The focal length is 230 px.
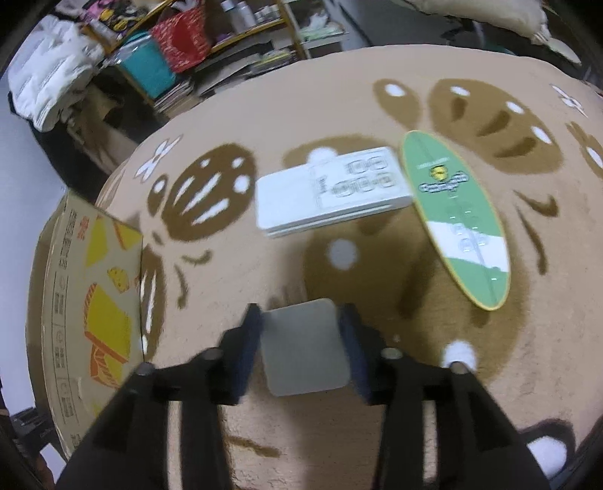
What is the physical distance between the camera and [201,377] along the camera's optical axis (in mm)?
61

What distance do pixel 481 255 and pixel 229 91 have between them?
0.41 metres

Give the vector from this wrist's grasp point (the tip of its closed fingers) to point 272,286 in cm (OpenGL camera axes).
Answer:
(-2.1, 1.1, -2.9)

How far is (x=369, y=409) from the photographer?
0.361ft

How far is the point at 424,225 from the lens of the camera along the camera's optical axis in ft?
0.46

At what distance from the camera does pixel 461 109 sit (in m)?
0.16

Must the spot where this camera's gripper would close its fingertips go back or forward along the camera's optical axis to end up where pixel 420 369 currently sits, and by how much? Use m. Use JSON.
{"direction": "back", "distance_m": 0.066}

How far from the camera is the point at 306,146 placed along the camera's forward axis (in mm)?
196

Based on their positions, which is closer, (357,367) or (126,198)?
(357,367)

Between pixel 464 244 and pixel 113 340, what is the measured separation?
0.28 meters

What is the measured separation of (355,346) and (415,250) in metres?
0.08

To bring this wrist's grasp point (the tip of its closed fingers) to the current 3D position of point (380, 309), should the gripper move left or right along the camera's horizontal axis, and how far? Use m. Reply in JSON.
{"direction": "right", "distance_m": 0.047}

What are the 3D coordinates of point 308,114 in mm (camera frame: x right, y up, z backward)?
(7, 141, -214)

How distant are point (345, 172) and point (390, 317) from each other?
0.338 feet

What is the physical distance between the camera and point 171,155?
0.27 meters

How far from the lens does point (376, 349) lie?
0.250 ft

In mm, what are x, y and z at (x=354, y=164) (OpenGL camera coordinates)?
(39, 62, -159)

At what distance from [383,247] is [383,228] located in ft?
0.04

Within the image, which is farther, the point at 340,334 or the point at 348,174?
the point at 348,174

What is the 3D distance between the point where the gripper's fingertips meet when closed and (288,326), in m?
0.01

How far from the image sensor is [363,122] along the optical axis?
0.19 meters

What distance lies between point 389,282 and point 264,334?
3.17 inches

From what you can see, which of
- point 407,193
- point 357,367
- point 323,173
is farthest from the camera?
point 323,173

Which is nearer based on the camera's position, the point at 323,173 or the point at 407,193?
the point at 407,193

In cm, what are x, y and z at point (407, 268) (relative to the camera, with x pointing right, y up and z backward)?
(6.6, -1.2, -13.5)

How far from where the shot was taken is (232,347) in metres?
0.08

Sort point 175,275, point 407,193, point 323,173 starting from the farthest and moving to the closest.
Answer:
point 175,275 > point 323,173 > point 407,193
